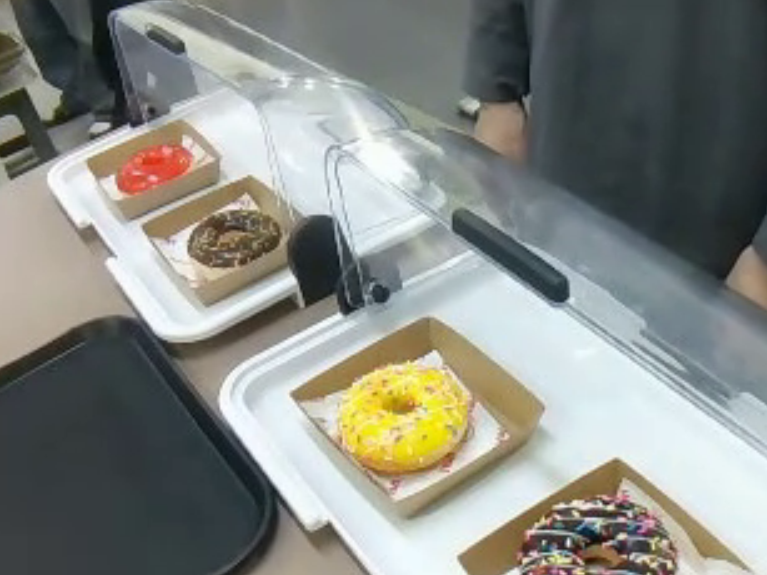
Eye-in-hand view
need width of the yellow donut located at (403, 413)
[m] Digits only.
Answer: 0.090
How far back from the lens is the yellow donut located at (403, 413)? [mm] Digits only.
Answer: 625
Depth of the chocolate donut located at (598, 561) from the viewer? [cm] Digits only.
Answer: 50.6
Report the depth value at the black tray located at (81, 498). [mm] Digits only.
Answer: 637
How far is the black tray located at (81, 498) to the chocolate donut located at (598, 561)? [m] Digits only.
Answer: 0.391
